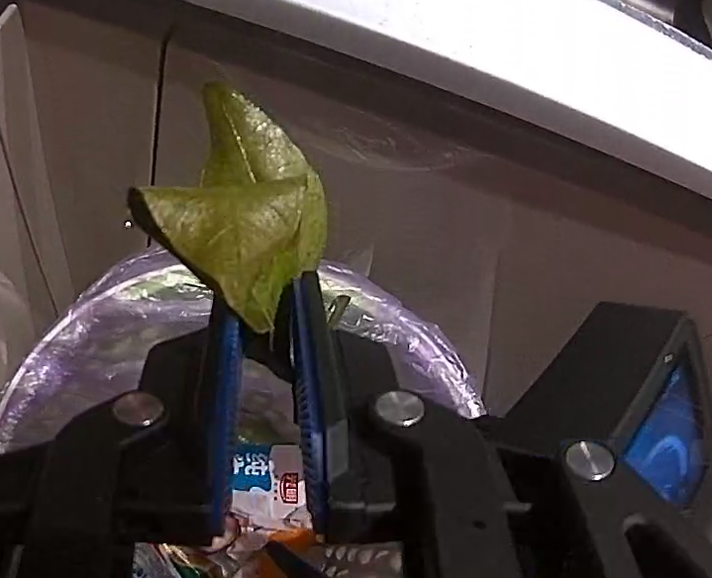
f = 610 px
Operator: Tell me how far into the scene the spot at x=634, y=399 sits, measured from the camera.
Robot: 13.6 centimeters.
Operator: Find the distance between the spot at x=74, y=340 and the camera.
Robot: 28.6 centimeters.
Operator: Camera distance of the spot at x=221, y=377?
Robot: 9.3 centimeters.
Operator: Between the spot at x=519, y=453 and the spot at x=634, y=399, how far is it?
Robot: 6.6 centimeters.
Operator: Tell me which of the spot at x=308, y=539 and the spot at x=455, y=22 sits nearer to the lens.
Robot: The spot at x=455, y=22.
Operator: depth check: the spot at x=358, y=104 vs the spot at x=519, y=453, which is farther
Robot: The spot at x=358, y=104.
